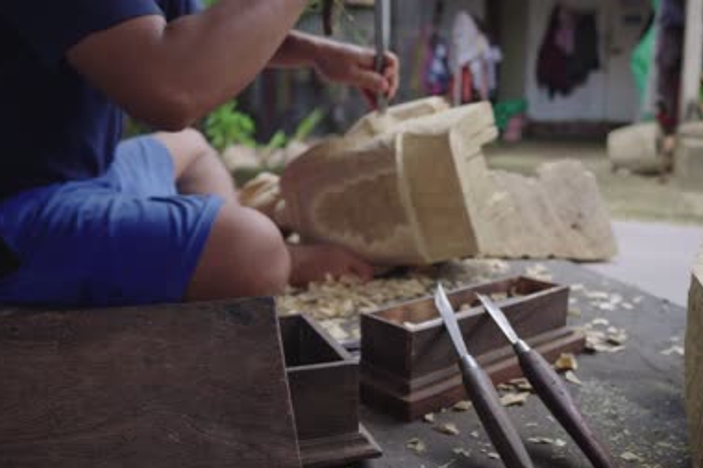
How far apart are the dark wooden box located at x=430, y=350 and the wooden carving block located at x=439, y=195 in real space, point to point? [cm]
47
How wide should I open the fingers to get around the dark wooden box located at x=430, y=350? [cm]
13
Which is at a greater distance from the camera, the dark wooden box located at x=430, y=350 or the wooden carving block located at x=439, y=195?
wooden carving block
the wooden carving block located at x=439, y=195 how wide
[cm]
25
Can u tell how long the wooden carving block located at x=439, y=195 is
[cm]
52
